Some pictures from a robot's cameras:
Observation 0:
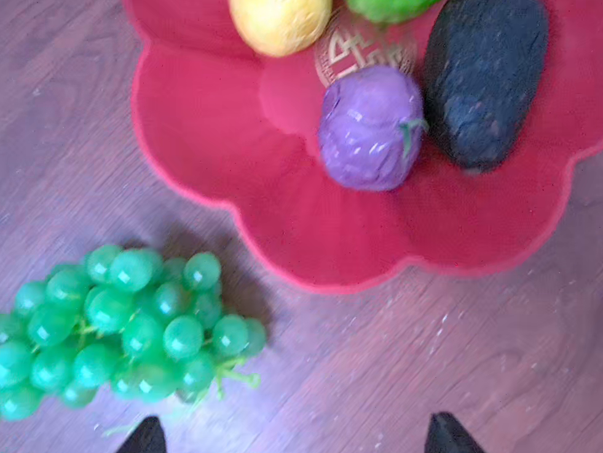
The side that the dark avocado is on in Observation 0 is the right.
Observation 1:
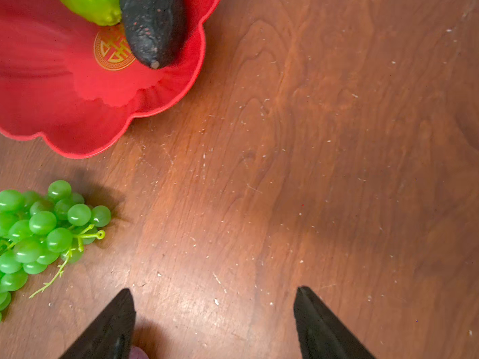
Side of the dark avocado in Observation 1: left.
